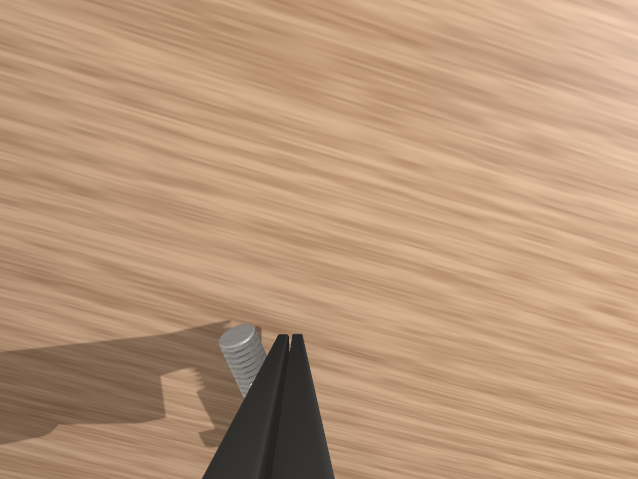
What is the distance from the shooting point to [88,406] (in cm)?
13.9

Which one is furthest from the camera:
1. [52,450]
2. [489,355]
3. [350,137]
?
[52,450]

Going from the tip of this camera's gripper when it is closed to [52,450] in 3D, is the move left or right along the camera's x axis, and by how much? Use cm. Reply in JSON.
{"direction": "left", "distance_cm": 9.4}

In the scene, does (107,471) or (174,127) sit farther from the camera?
(107,471)

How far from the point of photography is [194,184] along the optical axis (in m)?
0.109

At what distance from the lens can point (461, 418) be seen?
13.7cm

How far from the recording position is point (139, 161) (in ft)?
0.352

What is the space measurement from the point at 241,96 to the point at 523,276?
0.319 ft

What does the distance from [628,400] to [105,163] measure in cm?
18.5

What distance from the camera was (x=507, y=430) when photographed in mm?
138

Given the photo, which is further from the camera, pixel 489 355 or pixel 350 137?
pixel 489 355

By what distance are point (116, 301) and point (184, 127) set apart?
6.2 centimetres

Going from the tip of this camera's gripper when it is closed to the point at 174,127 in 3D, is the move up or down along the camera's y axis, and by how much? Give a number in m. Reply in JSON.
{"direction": "up", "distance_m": 0.062}

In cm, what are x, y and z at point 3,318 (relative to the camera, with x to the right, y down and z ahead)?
(-10.5, 2.6, 12.7)

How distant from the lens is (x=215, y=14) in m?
0.094

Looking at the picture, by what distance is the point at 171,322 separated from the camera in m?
0.126

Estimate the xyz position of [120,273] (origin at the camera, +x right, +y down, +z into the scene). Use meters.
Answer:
(-0.062, 0.011, 0.120)

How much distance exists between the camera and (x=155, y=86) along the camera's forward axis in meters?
0.100

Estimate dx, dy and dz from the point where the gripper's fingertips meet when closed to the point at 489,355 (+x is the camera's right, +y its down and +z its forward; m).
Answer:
(0.065, 0.007, 0.010)

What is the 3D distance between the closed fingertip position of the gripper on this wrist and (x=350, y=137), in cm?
6.3

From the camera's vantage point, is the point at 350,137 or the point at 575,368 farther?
the point at 575,368

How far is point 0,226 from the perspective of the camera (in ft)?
0.379

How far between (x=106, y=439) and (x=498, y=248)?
0.510 feet

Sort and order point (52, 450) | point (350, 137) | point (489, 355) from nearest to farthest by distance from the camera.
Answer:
point (350, 137), point (489, 355), point (52, 450)

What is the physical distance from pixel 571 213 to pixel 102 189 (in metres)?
0.135

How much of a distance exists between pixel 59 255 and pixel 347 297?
0.090m

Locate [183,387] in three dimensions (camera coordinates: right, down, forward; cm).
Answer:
(-4.8, 5.2, 13.5)
